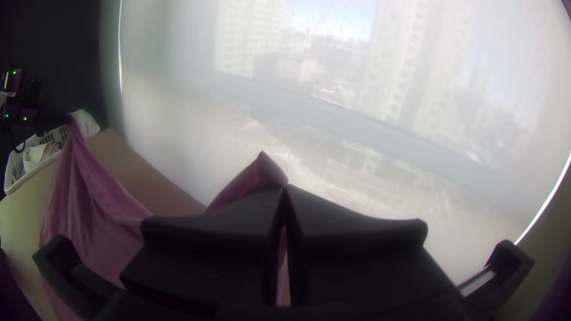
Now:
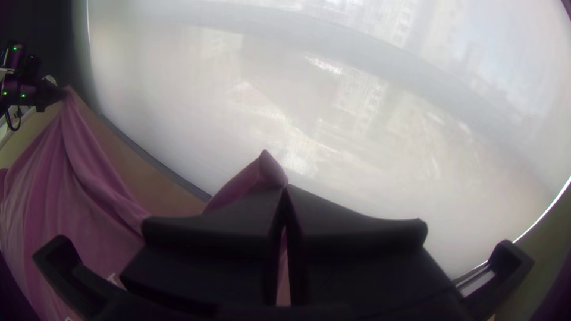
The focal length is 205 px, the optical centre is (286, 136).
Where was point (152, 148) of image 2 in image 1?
[183, 189]
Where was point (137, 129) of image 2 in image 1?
[170, 171]
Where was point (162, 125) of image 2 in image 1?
[196, 172]
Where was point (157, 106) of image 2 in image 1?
[193, 156]
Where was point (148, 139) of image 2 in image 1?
[180, 182]
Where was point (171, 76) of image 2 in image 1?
[208, 136]
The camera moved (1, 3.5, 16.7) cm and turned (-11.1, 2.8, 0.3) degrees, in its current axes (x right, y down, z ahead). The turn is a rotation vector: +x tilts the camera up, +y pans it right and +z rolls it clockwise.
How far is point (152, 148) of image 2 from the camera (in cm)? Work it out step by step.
Match in image 1: (183, 189)
Lens distortion: too large to triangulate
Depth by eye ≈ 67.8 cm
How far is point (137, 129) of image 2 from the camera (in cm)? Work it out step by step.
Match in image 1: (170, 171)
Lens distortion: too large to triangulate
Depth by eye ≈ 66.1 cm
